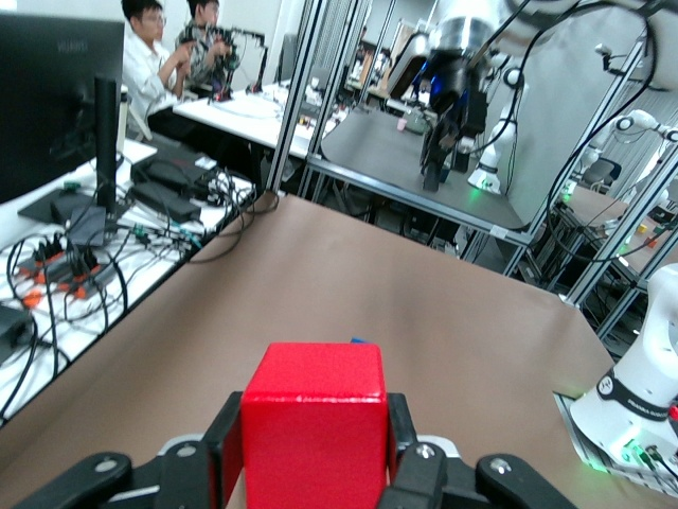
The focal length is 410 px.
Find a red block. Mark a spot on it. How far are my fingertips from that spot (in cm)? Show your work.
Where the fingertips would meet: pixel (316, 414), depth ≈ 16.4 cm
Red block: pixel (314, 407), depth ≈ 13.7 cm
Ahead = object depth − fingertip depth = 13.7 − 16.4 = -2.7 cm
Right of the fingertips ≈ 0.1 cm
Down from the fingertips ≈ -1.3 cm
Distance = √(ahead² + right² + down²) = √((-2.7)² + 0.1² + (-1.3)²) = 3.0 cm
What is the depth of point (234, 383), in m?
0.714
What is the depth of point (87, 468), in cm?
10.5
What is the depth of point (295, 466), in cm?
14.0
